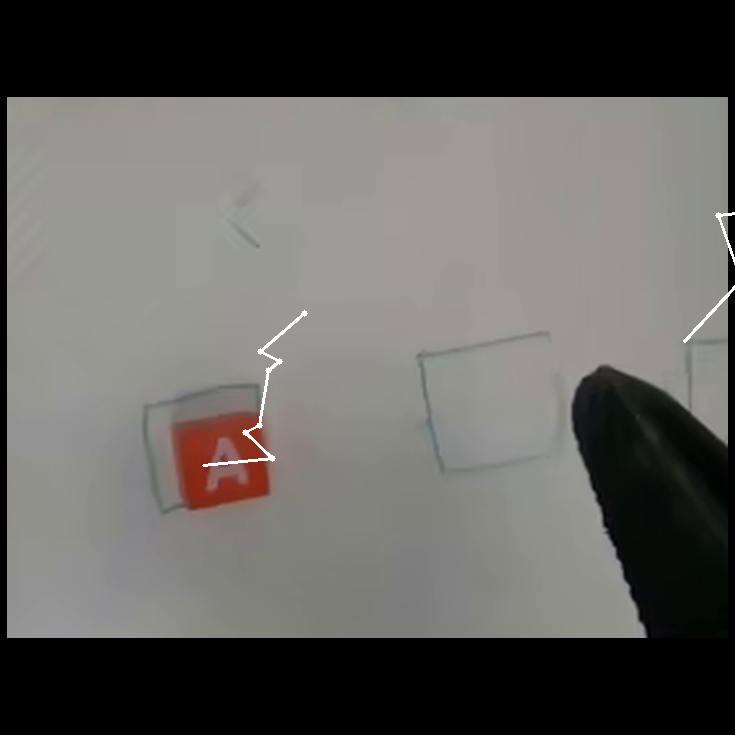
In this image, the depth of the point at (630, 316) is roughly 37.1 centimeters.
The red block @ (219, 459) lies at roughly 28.7 centimeters from the camera.
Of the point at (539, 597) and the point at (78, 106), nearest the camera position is the point at (78, 106).
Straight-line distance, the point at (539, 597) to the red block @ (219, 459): 15.6 centimeters.
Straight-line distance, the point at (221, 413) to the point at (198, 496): 3.3 centimeters.
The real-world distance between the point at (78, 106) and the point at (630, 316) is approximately 23.3 centimeters.
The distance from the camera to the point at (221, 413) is 30.1 centimeters.
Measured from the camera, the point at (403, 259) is 32.7 centimeters away.
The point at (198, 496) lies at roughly 28.5 centimeters from the camera.
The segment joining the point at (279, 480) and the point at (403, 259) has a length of 9.5 centimeters.
